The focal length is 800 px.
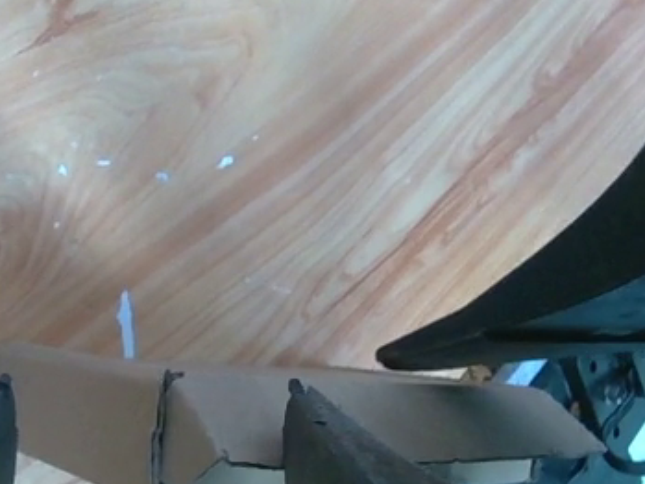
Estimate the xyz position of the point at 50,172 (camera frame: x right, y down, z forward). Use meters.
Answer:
(-0.078, -0.020, 0.222)

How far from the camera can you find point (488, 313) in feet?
0.613

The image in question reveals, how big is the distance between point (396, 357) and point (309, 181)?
102mm

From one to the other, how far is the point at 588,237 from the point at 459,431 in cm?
5.8

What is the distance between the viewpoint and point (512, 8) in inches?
15.26

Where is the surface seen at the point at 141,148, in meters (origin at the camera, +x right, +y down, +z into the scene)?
(-0.056, -0.029, 0.245)

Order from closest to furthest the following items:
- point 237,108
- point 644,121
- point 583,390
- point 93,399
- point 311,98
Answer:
point 93,399, point 237,108, point 311,98, point 583,390, point 644,121

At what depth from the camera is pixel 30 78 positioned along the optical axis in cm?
21.9

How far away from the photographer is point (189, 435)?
145 millimetres

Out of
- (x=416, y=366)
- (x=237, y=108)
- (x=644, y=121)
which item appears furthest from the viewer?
(x=644, y=121)

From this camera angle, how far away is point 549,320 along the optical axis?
0.572 ft

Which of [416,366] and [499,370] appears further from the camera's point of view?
[499,370]

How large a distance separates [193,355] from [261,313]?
0.032 meters

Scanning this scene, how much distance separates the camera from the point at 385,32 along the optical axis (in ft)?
1.071

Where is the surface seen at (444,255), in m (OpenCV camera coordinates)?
(0.048, 0.006, 0.348)

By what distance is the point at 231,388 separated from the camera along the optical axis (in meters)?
0.157

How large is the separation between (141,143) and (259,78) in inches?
2.16

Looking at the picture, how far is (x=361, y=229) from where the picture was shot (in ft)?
1.027

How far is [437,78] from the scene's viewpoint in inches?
13.69

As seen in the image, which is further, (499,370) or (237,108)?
(499,370)

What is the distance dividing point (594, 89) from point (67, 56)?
0.291m

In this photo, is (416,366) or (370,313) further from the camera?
(370,313)

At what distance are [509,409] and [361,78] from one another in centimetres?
14.8
